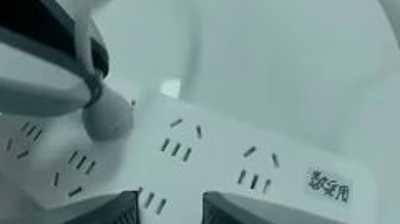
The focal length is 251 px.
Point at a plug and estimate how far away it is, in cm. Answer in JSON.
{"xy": [108, 113], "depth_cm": 12.9}
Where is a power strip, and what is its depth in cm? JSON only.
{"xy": [258, 169], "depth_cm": 12.0}
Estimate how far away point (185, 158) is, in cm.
12.8
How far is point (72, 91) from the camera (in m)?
0.093
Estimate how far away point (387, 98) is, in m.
0.175
